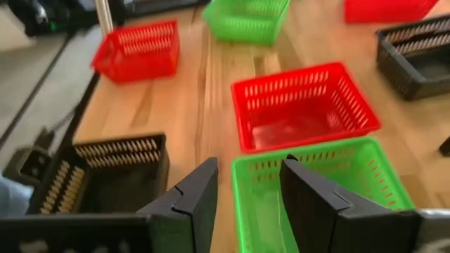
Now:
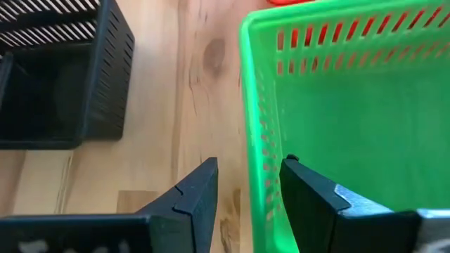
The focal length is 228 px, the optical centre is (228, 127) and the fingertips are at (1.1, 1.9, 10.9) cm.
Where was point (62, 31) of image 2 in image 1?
[129, 159]
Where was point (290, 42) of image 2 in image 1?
[260, 167]
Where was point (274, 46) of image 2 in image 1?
[251, 169]
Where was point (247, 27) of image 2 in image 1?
[234, 165]
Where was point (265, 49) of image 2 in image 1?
[245, 171]
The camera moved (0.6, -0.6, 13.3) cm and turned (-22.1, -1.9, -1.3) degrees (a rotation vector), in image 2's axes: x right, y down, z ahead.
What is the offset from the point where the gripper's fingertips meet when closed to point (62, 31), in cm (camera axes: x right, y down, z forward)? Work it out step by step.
Match in image 1: (129, 159)
Lens distortion: small
With the camera's turn undone = (129, 159) rotated by (22.1, 1.9, 1.3) degrees = (136, 68)
Disparity in x = 136 - 62 = 74 px
Pixels from centre = 136 - 228 = -92 px
Depth = (focal length * move right - pixels from centre * move ahead) / disparity = (228 * 0.6 - (-92) * 13.3) / 74 = (136.8 - (-1223.6)) / 74 = 1360.4 / 74 = 18.4 cm
Right of the camera ~ -13.6 cm
Down from the camera ~ -7.9 cm
Offset = (right, down, depth) - fingertips = (-13.6, -7.9, 18.4) - (1.1, 1.9, 10.9) = (-14.7, -9.8, 7.5) cm
Would closing now pinch that exact spot? no
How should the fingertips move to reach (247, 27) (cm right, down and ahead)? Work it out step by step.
Match in image 1: (234, 165)
Lens distortion: small
With the camera's turn undone = (234, 165) rotated by (22.1, 1.9, 1.3) degrees = (242, 76)
Disparity in y = 76 - 27 = 49 px
Pixels from centre = 76 - 127 = -51 px
Depth = (focal length * move down - pixels from centre * move ahead) / disparity = (228 * (-0.6) - (-51) * 13.3) / 49 = (-136.8 - (-678.3)) / 49 = 541.5 / 49 = 11.1 cm
Right of the camera = (x - centre x) * depth / focal length = (247 - 228) * 11.1 / 228 = 0.9 cm
Down from the camera = (y - centre y) * depth / focal length = (27 - 127) * 11.1 / 228 = -4.9 cm
Offset = (right, down, depth) - fingertips = (0.9, -4.9, 11.1) - (1.1, 1.9, 10.9) = (-0.2, -6.8, 0.2) cm
Would closing now pinch that exact spot? no
